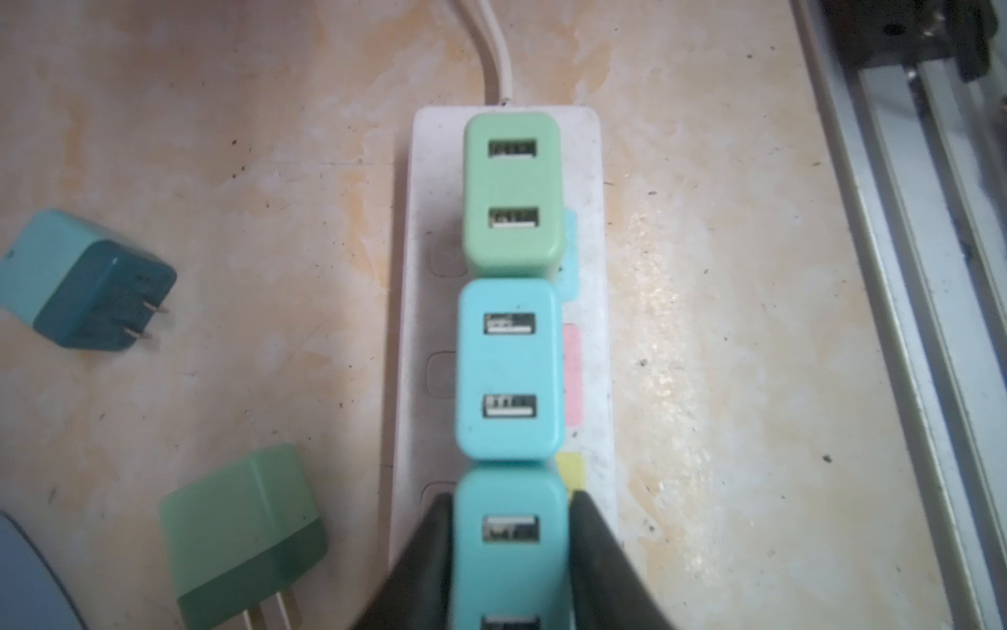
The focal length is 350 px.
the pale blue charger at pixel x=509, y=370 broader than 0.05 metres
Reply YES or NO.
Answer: NO
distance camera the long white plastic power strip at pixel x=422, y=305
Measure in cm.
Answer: The long white plastic power strip at pixel x=422, y=305 sits about 13.1 centimetres away.
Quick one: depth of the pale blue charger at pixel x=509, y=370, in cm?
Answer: 8.3 centimetres.
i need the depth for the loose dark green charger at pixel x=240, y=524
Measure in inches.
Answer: 4.8 inches, roughly.
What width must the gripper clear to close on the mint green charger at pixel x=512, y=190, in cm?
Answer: 2.5 centimetres
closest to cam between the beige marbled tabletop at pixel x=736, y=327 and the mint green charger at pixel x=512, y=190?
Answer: Pretty sure it's the mint green charger.
